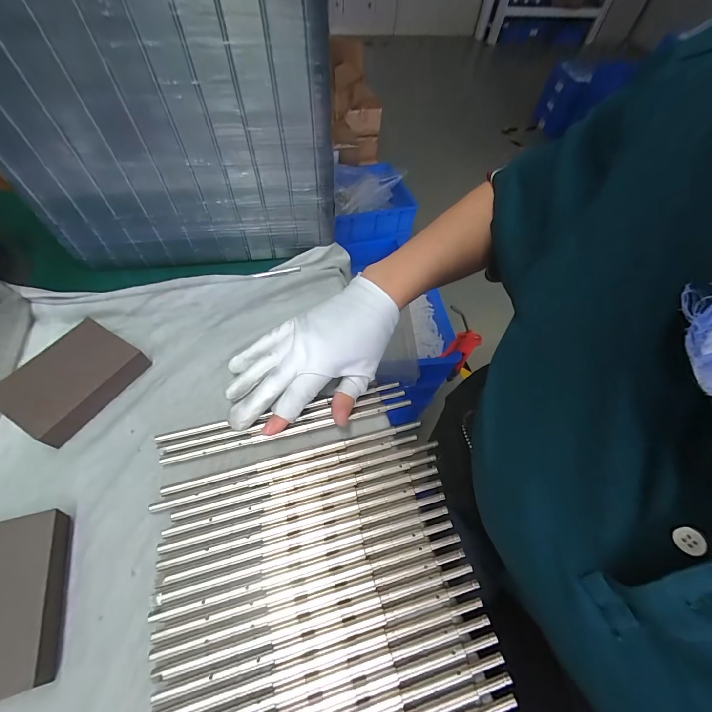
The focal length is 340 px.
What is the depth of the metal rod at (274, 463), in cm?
28.3
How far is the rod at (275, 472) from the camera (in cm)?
27.6
